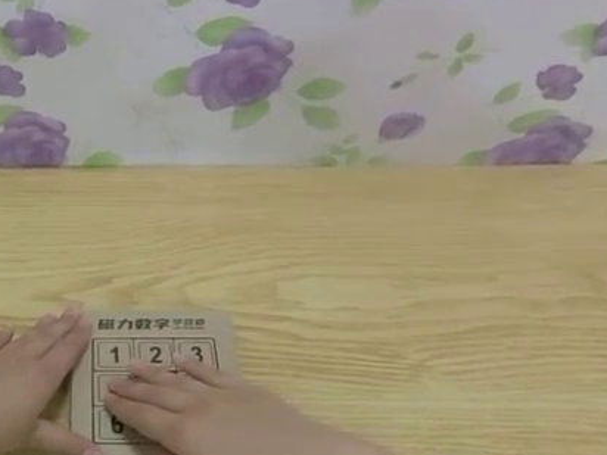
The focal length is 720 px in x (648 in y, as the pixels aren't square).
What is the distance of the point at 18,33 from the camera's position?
0.514 meters

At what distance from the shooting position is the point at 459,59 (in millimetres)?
647

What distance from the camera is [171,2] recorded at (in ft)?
1.758

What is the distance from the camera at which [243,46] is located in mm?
583

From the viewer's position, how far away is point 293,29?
580mm

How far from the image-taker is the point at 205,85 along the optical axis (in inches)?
23.77

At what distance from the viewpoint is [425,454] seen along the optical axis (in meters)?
0.521

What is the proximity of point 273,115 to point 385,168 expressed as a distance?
0.430 ft

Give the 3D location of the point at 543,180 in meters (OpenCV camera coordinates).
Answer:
(0.204, -0.047, 0.759)

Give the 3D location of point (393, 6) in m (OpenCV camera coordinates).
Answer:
(0.062, -0.182, 0.589)

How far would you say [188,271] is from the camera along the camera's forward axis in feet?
1.912

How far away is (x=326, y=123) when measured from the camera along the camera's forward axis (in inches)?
26.38

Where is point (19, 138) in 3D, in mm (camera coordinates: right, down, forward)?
(-241, -88, 599)
